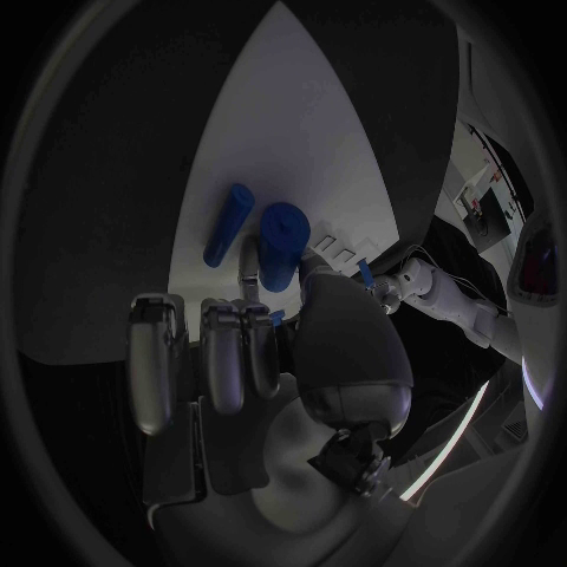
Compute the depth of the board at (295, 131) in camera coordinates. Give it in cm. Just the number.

6.4

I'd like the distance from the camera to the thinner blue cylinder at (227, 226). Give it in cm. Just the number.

8.2

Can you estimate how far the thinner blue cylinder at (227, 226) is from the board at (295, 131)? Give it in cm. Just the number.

5.3

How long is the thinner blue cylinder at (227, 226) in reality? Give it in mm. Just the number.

50

